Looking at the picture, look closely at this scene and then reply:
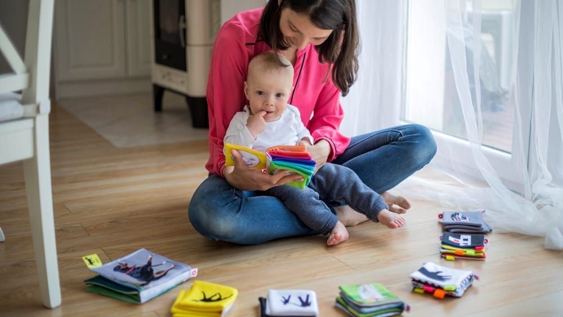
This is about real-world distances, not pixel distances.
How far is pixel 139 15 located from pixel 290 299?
316cm

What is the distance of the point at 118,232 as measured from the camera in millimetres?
2008

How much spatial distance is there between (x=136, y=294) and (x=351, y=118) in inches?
54.2

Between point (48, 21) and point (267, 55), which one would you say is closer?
point (48, 21)

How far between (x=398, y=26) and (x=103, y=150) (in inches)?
54.6

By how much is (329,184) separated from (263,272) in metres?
0.38

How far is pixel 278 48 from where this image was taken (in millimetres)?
1854

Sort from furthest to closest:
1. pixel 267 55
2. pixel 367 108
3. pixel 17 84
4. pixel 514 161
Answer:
1. pixel 367 108
2. pixel 514 161
3. pixel 267 55
4. pixel 17 84

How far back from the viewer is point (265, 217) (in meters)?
1.84

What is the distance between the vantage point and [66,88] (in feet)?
13.7

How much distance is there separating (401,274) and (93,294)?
747mm

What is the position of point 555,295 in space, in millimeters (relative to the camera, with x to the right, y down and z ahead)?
(635, 318, 1578)

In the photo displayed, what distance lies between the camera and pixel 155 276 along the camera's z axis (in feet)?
5.23

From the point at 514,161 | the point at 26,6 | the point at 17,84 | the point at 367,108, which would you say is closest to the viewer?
the point at 17,84

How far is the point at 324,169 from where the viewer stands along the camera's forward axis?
1.97 m

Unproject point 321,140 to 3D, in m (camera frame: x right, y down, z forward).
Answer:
(0.12, -0.05, 2.00)

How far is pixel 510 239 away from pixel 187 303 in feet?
3.23

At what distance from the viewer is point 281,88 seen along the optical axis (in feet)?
6.05

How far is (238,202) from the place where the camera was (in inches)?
71.7

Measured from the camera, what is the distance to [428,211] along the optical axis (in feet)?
7.17

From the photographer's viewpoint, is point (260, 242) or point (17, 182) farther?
point (17, 182)

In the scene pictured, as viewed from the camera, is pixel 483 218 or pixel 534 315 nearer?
pixel 534 315

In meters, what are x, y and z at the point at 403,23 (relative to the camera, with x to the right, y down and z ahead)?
(0.46, -0.51, 2.59)
